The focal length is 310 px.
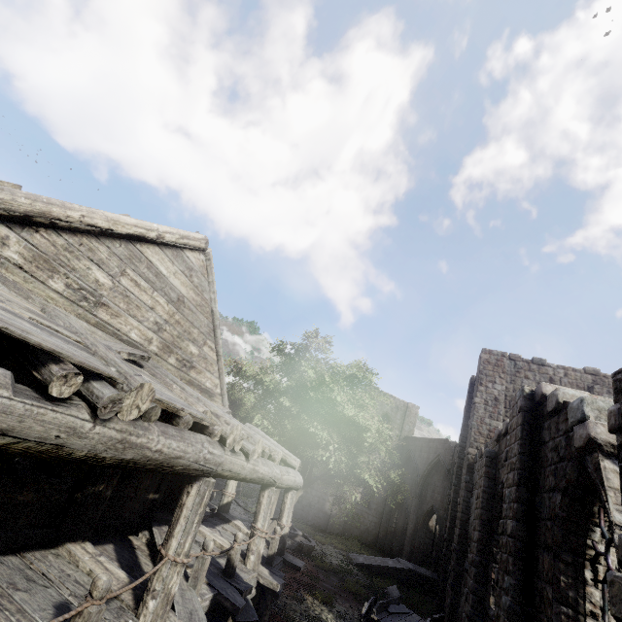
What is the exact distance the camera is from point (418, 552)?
2370 centimetres

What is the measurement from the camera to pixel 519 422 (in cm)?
746

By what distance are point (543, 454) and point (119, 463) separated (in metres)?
7.76

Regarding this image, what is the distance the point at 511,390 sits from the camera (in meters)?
16.9

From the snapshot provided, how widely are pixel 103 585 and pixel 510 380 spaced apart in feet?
63.0

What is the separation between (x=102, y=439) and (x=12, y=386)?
3.18ft

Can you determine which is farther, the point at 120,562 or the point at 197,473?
the point at 120,562

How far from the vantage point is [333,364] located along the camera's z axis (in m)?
16.1

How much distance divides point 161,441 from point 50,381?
1.58 m

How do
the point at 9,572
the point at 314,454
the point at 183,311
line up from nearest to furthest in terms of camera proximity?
the point at 9,572 → the point at 183,311 → the point at 314,454

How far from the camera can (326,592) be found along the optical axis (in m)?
13.7

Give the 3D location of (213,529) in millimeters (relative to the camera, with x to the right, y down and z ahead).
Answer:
(-2814, 6287, 8961)

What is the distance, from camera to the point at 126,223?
543cm

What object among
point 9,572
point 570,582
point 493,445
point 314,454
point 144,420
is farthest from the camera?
point 314,454

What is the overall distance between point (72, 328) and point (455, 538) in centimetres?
1795

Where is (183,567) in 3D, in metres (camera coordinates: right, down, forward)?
(-1.83, 3.68, 4.46)

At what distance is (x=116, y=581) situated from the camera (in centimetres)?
457

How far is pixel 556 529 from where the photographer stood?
5.32 m

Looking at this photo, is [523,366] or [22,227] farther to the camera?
[523,366]

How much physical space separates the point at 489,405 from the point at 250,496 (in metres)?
24.9

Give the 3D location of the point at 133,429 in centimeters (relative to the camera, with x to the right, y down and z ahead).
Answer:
(-197, 131, 346)

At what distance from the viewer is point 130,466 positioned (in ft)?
11.5

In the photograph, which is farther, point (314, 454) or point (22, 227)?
point (314, 454)
